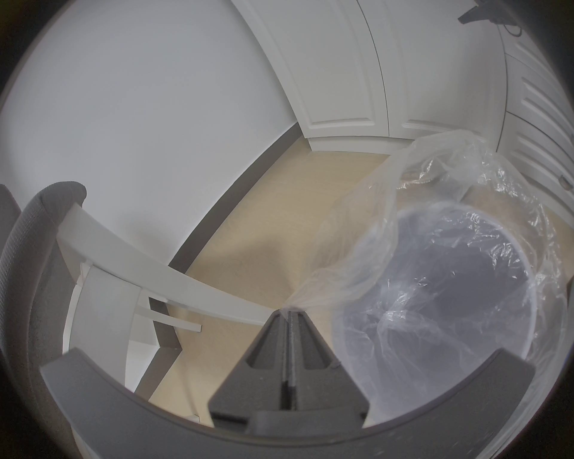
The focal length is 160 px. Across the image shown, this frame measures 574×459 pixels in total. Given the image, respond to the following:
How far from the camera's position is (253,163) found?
0.766m

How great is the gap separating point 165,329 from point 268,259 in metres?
0.506

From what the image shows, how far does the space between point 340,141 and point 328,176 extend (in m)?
0.194

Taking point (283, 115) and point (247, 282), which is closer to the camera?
point (247, 282)

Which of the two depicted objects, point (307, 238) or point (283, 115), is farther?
point (283, 115)

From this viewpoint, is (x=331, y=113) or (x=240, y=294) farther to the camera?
(x=331, y=113)

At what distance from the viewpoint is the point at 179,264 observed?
61.5 cm

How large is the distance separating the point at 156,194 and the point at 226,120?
440mm

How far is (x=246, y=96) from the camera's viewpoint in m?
0.602

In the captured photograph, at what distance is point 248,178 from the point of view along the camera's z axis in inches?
30.39

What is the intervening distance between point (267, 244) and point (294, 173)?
0.382 m

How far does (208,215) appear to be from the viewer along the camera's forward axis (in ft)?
2.198

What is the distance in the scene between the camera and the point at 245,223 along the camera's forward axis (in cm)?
65.0

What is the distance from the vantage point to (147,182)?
0.441 metres

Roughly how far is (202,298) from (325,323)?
0.289 meters

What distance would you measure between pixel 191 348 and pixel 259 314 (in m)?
0.467

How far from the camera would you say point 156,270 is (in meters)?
0.094

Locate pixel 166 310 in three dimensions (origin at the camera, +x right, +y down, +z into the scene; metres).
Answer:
(-0.550, 0.368, 0.547)

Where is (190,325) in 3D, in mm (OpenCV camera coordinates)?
(-314, 314, 406)

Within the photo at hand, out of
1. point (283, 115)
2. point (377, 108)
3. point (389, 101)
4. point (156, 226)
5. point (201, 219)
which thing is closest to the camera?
point (389, 101)

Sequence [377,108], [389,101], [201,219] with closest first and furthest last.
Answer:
[389,101] → [377,108] → [201,219]

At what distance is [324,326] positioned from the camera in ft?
1.014

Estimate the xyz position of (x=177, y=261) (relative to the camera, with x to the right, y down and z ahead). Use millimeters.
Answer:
(-496, 146, 606)
